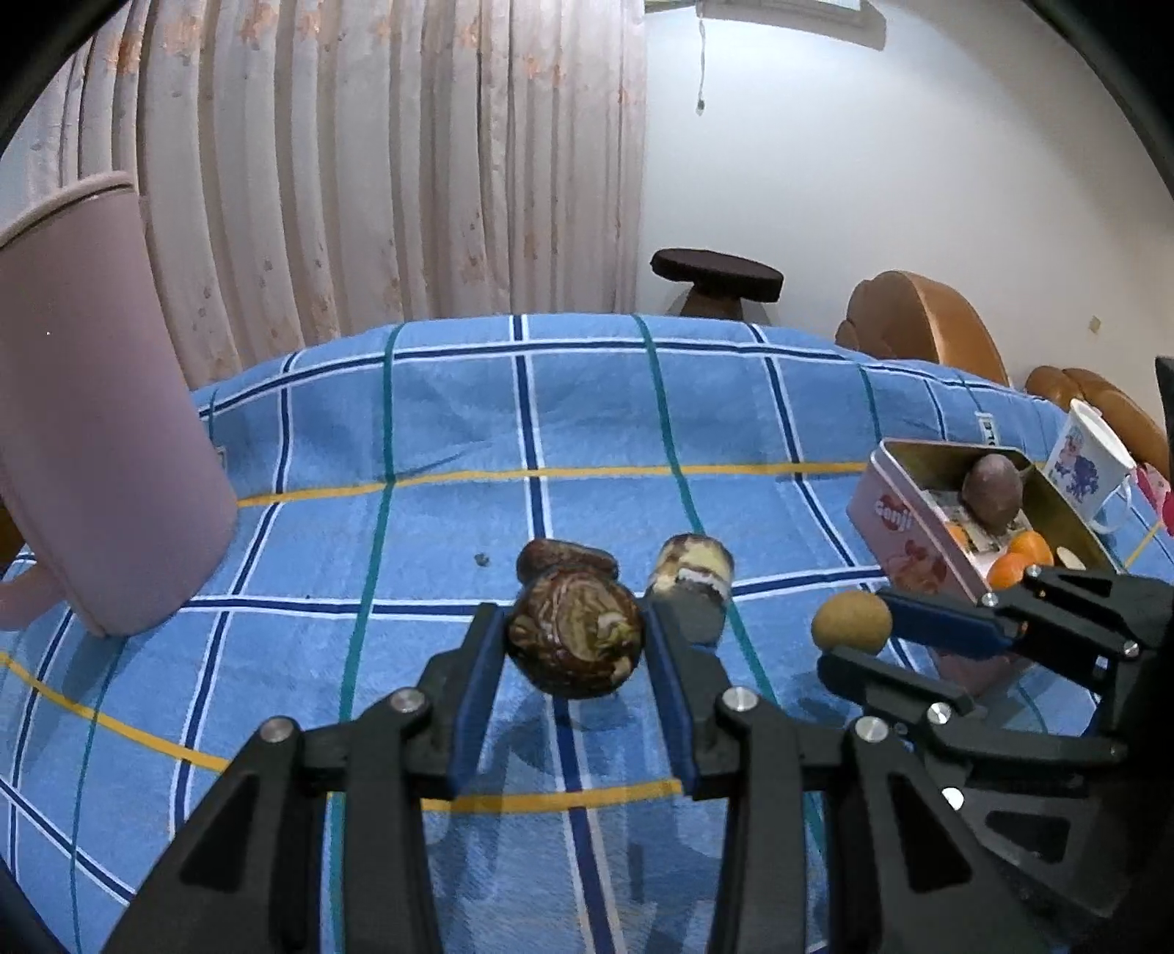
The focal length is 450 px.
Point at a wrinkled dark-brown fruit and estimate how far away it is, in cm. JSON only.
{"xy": [577, 627], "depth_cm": 11.0}
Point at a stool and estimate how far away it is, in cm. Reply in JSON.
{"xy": [723, 279], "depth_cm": 161.8}
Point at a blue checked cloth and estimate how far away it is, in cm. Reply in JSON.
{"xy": [613, 432], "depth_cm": 24.3}
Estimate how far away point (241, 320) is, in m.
0.626
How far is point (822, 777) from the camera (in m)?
0.061
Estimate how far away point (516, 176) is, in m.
1.134
